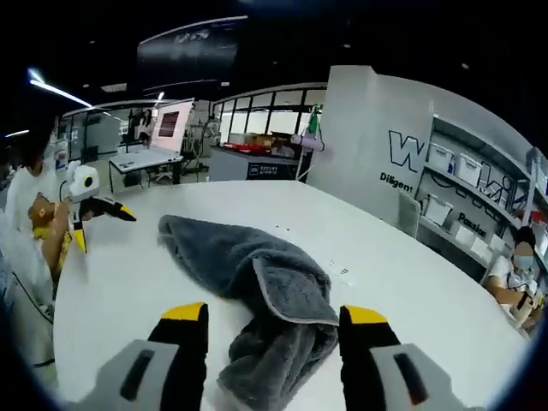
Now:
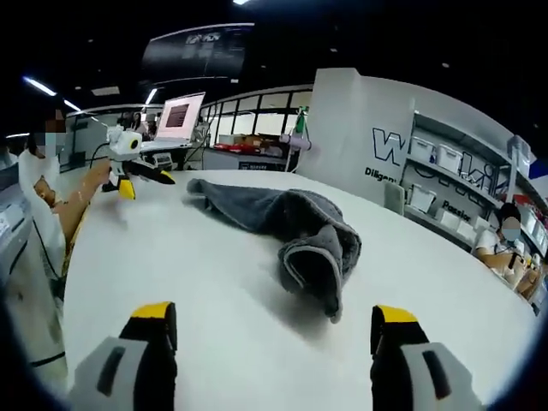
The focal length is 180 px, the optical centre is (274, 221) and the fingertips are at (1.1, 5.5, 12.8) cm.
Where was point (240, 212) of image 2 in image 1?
[206, 267]
